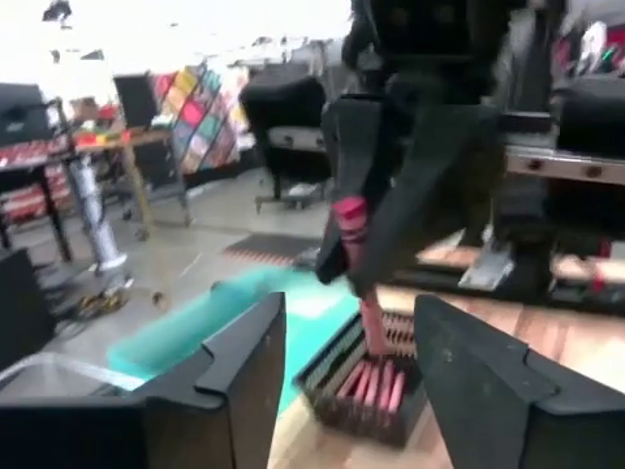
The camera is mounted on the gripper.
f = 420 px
Query: The teal tray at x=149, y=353 is the target. How far do I shift sideways and vertically to align in cm?
Result: 20.2 centimetres left, 23.6 centimetres down
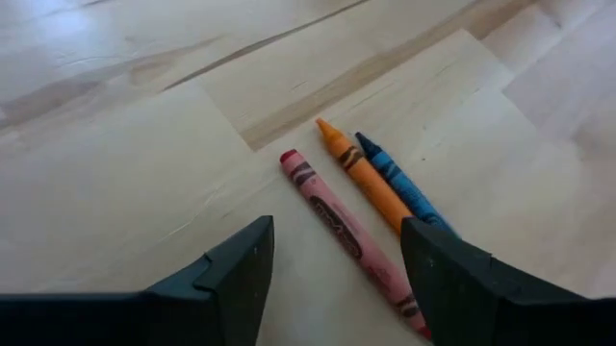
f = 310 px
Query: The blue crayon at x=400, y=183 is the target. How far do I shift sideways and vertically to align in cm?
Result: 2.7 centimetres right, 0.9 centimetres up
